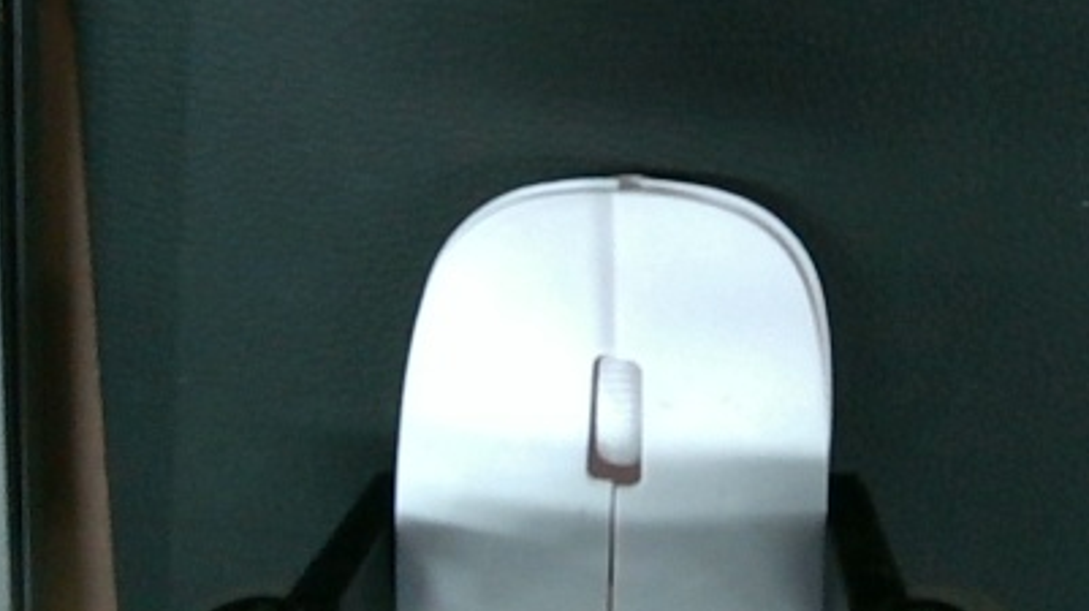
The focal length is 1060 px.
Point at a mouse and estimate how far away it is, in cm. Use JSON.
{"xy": [615, 430], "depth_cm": 13.2}
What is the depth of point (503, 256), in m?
0.133
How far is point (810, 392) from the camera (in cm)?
13.3
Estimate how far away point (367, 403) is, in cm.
15.7
